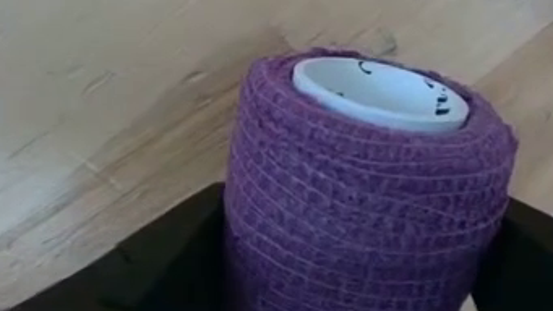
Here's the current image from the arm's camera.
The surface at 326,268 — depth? The depth is 3.1 in.
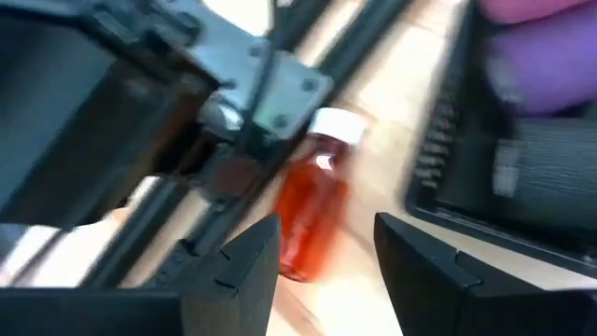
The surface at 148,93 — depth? The depth is 3.5 in.
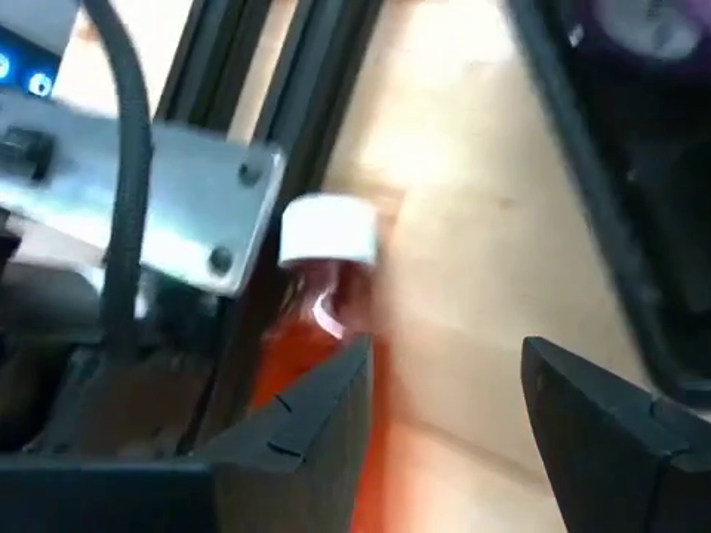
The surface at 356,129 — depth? The depth is 7.0 in.
